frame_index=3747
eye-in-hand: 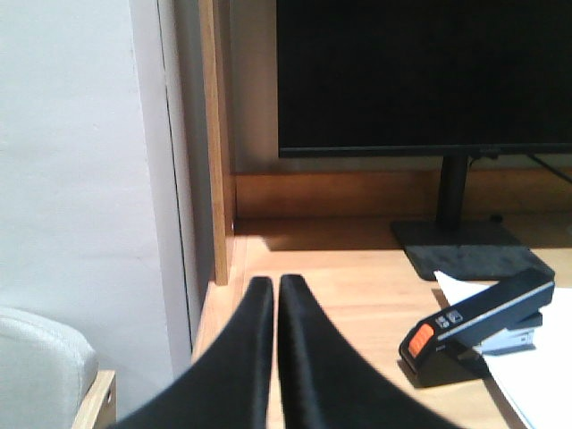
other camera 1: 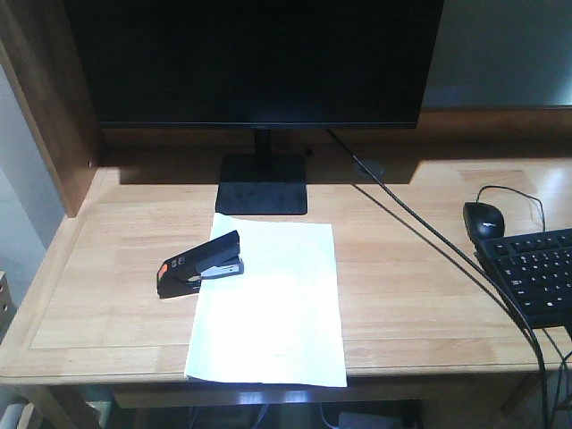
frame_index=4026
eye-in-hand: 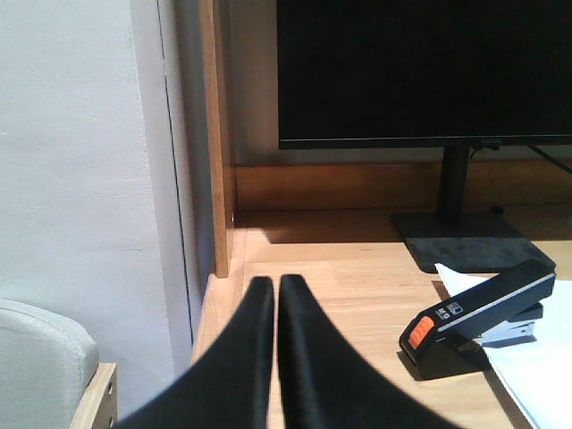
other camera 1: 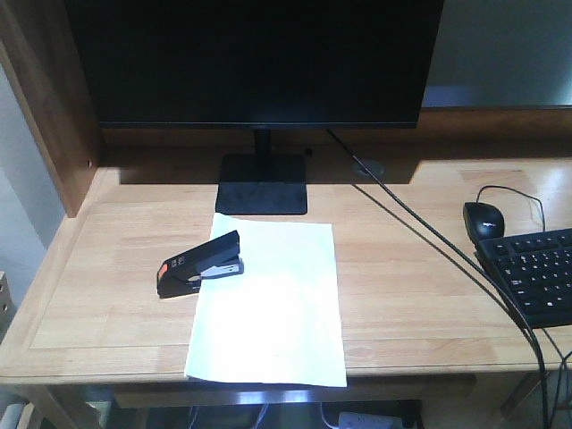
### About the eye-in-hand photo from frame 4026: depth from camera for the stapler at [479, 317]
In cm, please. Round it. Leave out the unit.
40

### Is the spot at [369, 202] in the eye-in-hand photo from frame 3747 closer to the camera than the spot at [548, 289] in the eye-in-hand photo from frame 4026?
Nope.

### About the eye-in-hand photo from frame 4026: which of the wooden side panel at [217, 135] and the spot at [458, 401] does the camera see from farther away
wooden side panel at [217, 135]

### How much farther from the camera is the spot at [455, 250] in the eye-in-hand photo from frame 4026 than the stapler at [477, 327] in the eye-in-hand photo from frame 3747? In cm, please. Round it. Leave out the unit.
19

